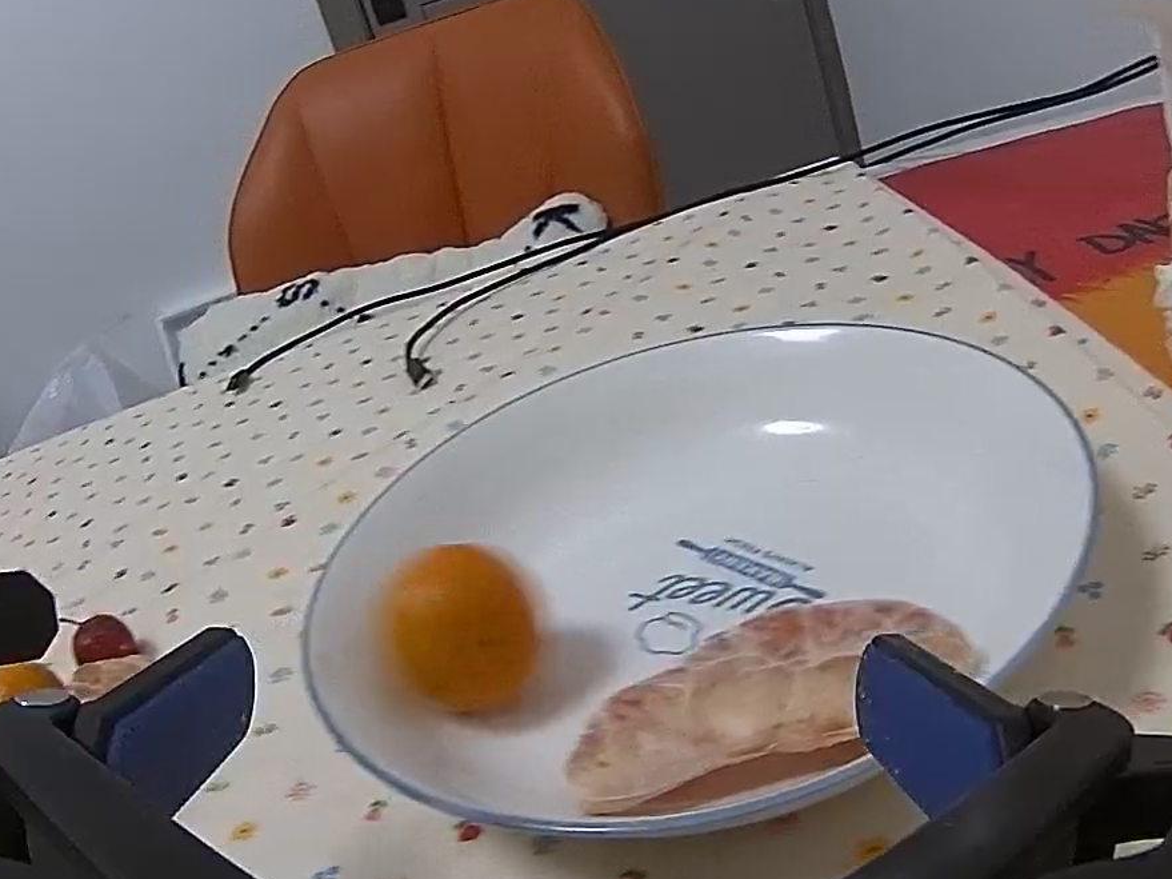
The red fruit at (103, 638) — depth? Roughly 32.6 cm
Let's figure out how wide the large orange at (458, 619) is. Roughly 3.8 cm
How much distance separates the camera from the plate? Roughly 31.7 cm
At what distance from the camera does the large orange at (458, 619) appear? Roughly 24.0 cm
